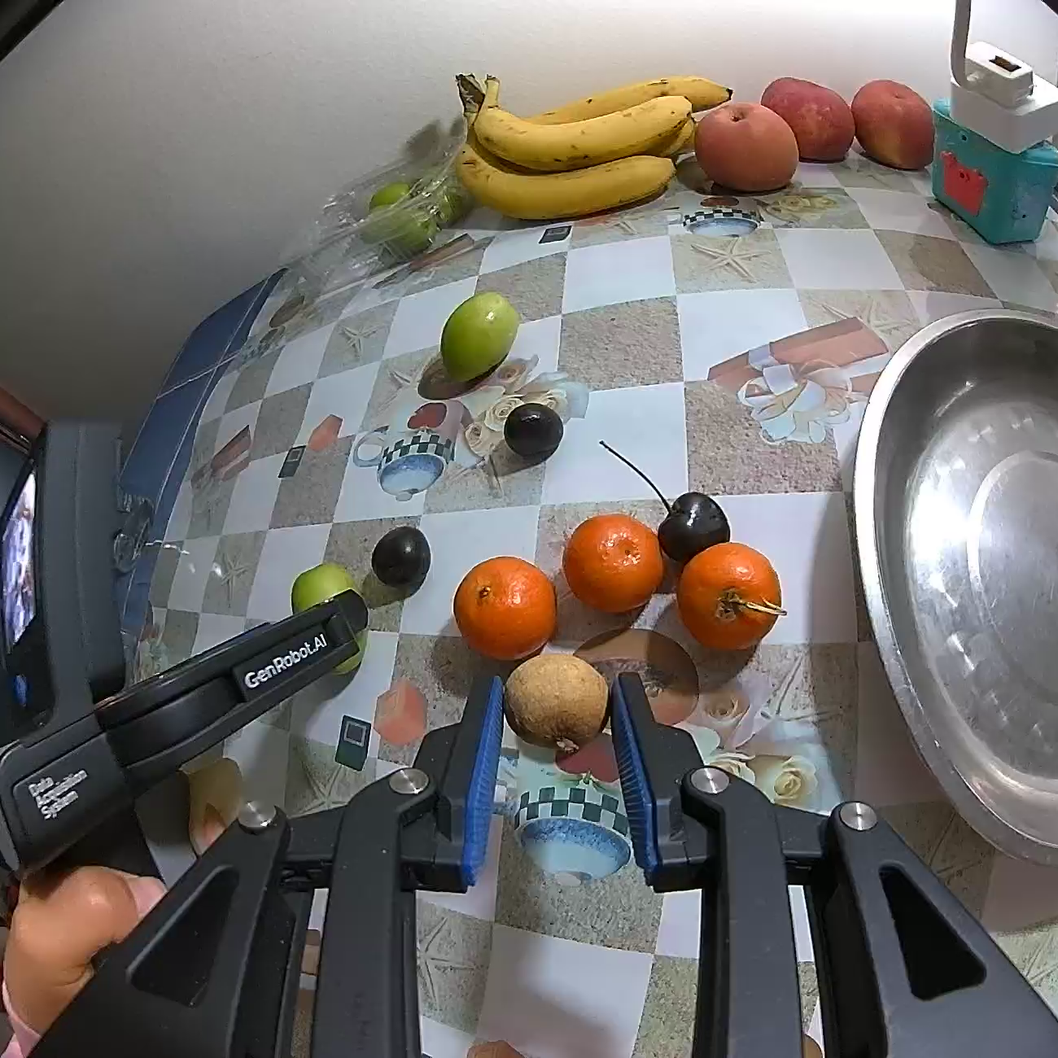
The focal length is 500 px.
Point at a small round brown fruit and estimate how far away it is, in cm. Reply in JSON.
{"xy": [556, 701], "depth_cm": 11.6}
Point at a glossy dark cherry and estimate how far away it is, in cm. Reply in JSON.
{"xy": [694, 526], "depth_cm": 17.9}
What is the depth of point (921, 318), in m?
0.185
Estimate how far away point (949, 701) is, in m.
0.135
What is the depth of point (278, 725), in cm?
24.0
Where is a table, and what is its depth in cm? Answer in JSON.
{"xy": [725, 343], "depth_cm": 22.1}
